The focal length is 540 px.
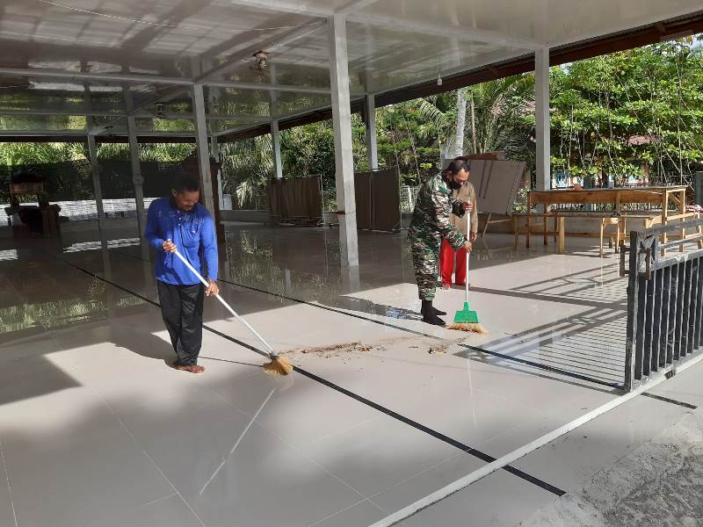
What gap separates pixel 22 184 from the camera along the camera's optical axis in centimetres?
1955

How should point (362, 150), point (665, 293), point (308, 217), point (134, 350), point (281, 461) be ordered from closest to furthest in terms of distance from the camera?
point (281, 461) → point (665, 293) → point (134, 350) → point (308, 217) → point (362, 150)

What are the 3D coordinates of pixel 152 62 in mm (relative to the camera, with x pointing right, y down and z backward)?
(-3780, -3814, -10172)

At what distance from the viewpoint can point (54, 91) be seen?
12250 mm

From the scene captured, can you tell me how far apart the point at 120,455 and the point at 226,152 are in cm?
2270

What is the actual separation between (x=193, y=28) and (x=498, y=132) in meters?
11.5

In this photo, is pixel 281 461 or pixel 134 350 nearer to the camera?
pixel 281 461

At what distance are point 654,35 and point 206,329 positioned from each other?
921 cm

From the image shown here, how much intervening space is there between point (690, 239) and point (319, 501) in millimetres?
2614

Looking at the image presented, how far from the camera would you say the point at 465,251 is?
6.04 meters

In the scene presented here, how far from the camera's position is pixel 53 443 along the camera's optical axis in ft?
9.92

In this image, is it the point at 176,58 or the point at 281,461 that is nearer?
the point at 281,461

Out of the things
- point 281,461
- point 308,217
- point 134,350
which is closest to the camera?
point 281,461

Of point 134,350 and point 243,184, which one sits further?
point 243,184

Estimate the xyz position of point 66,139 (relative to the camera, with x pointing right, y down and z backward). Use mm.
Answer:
(-10192, -4444, -19141)

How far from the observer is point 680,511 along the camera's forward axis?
216 cm

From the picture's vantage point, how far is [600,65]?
13898 millimetres

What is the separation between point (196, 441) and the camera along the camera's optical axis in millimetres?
2945

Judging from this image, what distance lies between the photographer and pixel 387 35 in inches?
362

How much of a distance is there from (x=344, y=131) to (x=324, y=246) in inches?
153

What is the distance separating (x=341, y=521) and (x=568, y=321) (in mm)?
3337

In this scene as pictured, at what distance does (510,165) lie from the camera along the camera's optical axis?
10.4m

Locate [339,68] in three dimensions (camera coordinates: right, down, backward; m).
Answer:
(-0.18, -2.96, -8.10)
